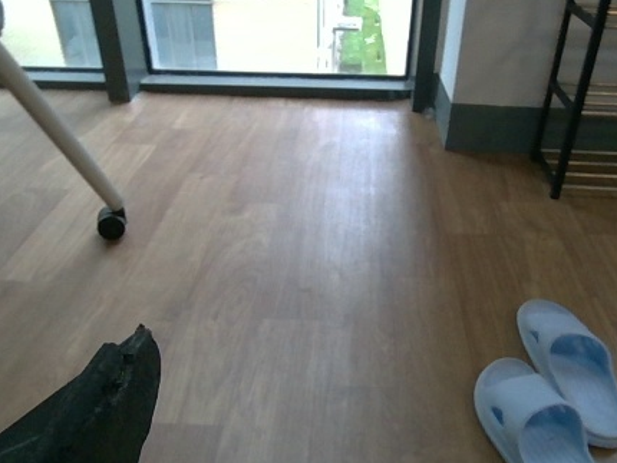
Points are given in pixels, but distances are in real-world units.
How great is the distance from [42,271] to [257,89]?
0.960 metres

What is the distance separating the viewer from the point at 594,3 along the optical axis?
1.105 meters

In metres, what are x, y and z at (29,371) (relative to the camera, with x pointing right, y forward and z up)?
(-0.366, 0.764, -0.184)

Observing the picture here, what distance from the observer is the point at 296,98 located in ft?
5.454

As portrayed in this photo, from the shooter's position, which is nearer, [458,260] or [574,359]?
[574,359]

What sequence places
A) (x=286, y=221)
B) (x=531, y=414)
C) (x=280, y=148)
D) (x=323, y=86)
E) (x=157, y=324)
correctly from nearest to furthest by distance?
1. (x=531, y=414)
2. (x=157, y=324)
3. (x=286, y=221)
4. (x=280, y=148)
5. (x=323, y=86)

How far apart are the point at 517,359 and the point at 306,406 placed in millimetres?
285

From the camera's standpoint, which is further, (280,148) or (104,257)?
(280,148)

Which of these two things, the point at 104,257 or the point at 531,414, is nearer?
the point at 531,414

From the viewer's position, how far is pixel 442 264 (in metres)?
0.941

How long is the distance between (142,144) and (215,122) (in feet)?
0.661

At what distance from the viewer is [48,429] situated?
73 mm

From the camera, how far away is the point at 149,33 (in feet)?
5.882

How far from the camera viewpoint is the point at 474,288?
2.900ft

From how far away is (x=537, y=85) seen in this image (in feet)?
4.005

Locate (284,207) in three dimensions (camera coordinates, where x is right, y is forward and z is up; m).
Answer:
(-0.045, 1.109, 0.047)

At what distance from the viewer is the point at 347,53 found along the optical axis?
1.863 meters

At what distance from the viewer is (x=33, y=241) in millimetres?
1022

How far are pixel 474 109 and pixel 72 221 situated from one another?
0.874 meters

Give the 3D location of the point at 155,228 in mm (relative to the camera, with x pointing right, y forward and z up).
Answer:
(-277, 1054, 5)

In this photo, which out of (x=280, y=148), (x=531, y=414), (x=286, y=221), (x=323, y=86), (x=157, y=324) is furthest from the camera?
(x=323, y=86)

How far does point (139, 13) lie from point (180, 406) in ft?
4.498

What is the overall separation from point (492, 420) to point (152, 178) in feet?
2.820
